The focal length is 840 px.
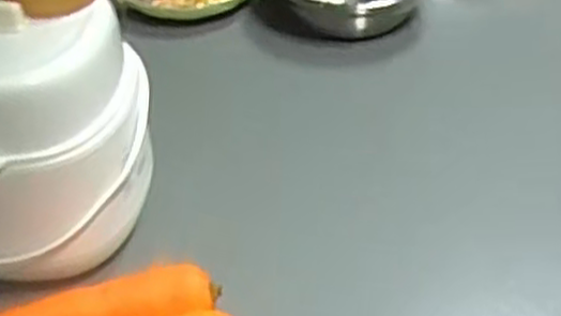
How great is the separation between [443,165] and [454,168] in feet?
0.058

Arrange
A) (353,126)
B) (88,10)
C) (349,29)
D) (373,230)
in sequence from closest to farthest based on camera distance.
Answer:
(88,10), (349,29), (353,126), (373,230)

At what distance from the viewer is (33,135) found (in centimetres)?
57.7

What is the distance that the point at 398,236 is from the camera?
1.201 meters

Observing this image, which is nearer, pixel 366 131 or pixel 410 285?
pixel 366 131

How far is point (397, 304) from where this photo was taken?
4.146ft

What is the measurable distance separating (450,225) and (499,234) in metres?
0.084

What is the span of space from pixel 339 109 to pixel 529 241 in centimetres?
41.2

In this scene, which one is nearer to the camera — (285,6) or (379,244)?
(285,6)

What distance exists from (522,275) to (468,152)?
0.255m

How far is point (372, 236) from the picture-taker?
3.918ft

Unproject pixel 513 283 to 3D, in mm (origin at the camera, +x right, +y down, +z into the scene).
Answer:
(352, 189, 1278)

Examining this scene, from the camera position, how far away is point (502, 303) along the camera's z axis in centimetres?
129.0

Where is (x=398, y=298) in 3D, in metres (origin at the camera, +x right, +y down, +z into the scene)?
(0.176, 0.208, 1.261)

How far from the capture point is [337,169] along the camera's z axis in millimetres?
1107

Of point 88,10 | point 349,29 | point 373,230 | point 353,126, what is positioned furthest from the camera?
point 373,230

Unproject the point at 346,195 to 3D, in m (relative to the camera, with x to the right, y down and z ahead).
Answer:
(0.089, 0.051, 1.142)

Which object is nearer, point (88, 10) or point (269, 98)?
point (88, 10)

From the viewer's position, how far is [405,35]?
993mm

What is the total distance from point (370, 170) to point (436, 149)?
0.299 ft

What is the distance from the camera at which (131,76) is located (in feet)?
2.191

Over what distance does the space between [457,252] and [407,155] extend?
21.3 cm

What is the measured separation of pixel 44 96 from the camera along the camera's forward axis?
0.572 m
